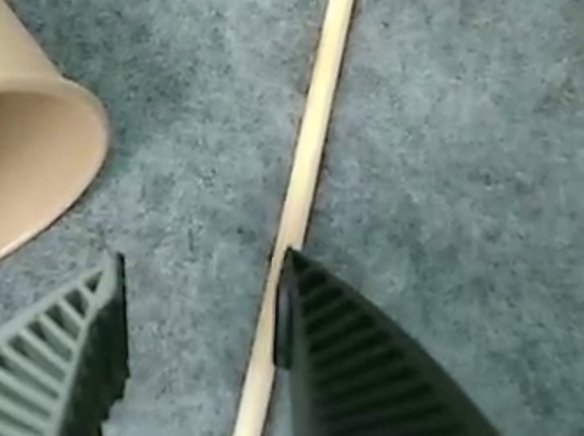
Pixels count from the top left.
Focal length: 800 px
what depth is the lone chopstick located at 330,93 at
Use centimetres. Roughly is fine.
It's 16 cm away.
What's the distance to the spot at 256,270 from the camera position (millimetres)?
Estimated at 156 mm.
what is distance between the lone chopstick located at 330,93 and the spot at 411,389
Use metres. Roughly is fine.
They're about 0.07 m apart.
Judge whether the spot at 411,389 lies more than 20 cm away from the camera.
no
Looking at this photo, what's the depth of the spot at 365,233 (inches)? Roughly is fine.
About 6 in.
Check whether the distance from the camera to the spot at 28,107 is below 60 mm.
no
